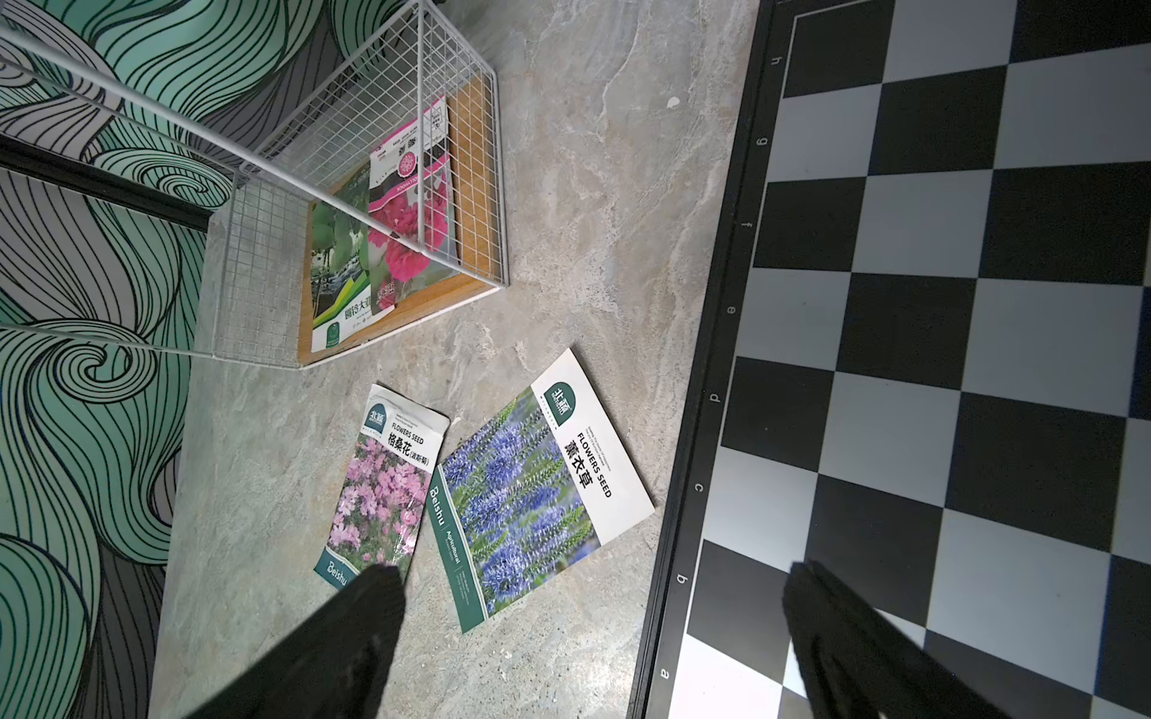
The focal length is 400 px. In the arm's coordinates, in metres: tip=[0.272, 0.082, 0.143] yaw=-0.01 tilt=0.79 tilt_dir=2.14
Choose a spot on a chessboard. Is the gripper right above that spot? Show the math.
Chessboard: pixel (917, 428)
Spot straight below the gripper: (699, 509)
Gap right in the picture ~ 0.084 m
Gap up in the picture ~ 0.036 m
Picture right, in the arm's axes = (cos(yaw), sin(yaw)) = (cos(-0.01), sin(-0.01)) = (1.000, -0.010)
Picture up, in the arm's axes = (-sin(yaw), cos(yaw)) = (0.010, 1.000)
Move = gap right * picture right + gap up * picture up = 0.084 * (1.000, -0.010) + 0.036 * (0.010, 1.000) = (0.084, 0.035) m
New position = tip + move = (0.272, 0.082) + (0.084, 0.035) = (0.356, 0.117) m
Distance to move = sqrt(0.084**2 + 0.035**2) = 0.091 m
Lined up (within 0.02 m)? 0.091 >= 0.02, so no
